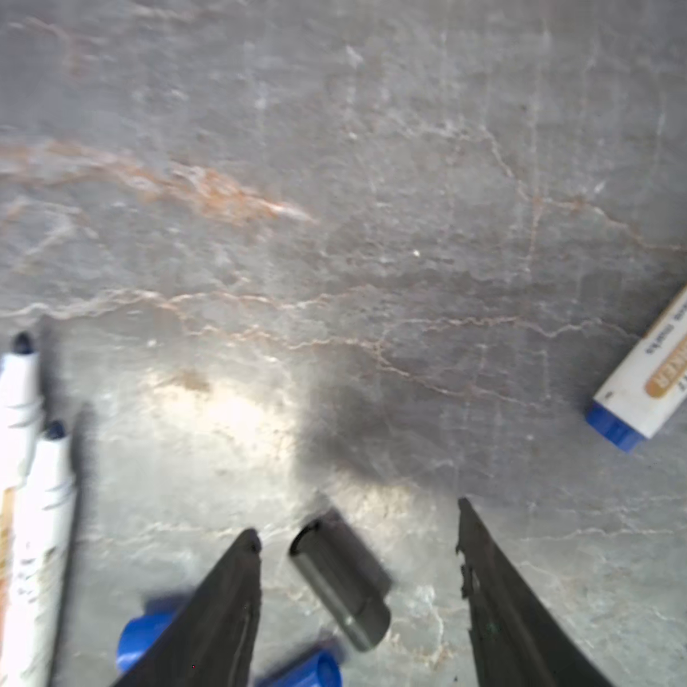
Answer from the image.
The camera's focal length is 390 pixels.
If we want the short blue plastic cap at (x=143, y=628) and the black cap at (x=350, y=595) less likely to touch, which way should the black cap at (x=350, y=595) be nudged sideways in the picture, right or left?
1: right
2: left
1
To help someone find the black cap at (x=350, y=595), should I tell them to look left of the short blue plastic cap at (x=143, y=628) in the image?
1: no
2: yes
1
